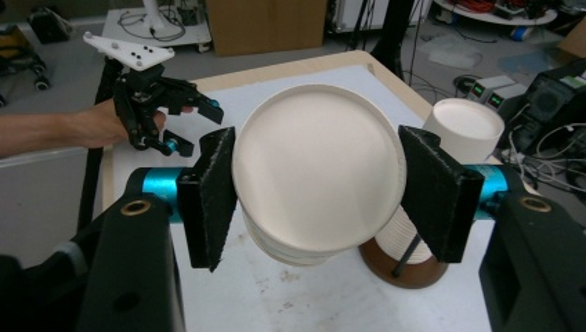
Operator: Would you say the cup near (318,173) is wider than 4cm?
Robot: yes
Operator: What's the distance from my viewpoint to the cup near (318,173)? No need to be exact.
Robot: Maybe 10cm.
